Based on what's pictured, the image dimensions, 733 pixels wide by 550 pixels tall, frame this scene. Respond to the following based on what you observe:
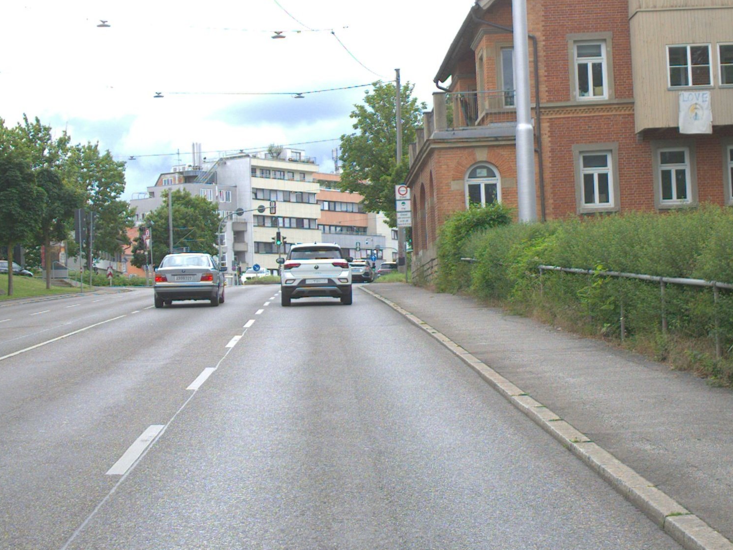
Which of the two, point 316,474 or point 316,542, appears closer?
point 316,542

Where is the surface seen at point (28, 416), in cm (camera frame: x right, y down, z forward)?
(-302, 126, 1504)

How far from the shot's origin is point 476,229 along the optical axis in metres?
43.8

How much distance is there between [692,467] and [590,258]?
14023mm

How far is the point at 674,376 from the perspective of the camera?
16.8 meters

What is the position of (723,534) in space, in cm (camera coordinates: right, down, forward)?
(175, 127, 833)

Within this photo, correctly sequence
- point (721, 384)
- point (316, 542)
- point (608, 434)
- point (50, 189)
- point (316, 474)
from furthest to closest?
point (50, 189) > point (721, 384) > point (608, 434) > point (316, 474) > point (316, 542)

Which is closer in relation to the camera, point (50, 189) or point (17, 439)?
point (17, 439)

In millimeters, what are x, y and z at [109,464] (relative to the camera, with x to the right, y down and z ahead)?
(-1769, 1296, 11600)

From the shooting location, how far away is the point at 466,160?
50.4 m

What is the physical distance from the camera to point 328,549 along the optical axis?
27.7 feet

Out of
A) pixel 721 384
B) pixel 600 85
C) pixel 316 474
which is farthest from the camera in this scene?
pixel 600 85

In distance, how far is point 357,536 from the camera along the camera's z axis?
8.69 metres

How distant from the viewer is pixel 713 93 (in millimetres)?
49396

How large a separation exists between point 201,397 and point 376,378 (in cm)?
265

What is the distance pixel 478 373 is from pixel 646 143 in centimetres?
3301

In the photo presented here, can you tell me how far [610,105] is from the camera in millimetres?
50637

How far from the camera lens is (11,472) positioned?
11226 millimetres

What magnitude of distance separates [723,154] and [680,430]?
1549 inches

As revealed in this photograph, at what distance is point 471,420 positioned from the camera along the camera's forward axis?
1434 centimetres

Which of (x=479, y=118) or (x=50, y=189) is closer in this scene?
(x=479, y=118)

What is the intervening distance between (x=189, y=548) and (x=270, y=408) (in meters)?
7.06

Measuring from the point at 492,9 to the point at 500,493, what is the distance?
42051 mm
